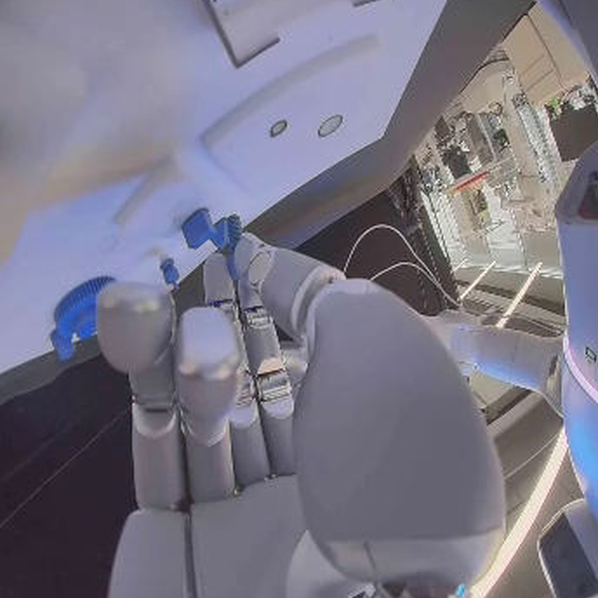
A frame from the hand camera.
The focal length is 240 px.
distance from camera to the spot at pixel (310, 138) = 0.178 m
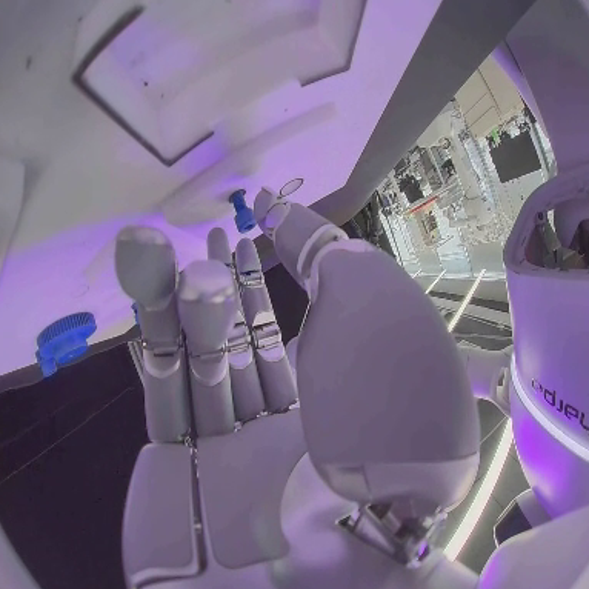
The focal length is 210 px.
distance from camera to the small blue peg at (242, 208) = 0.121 m
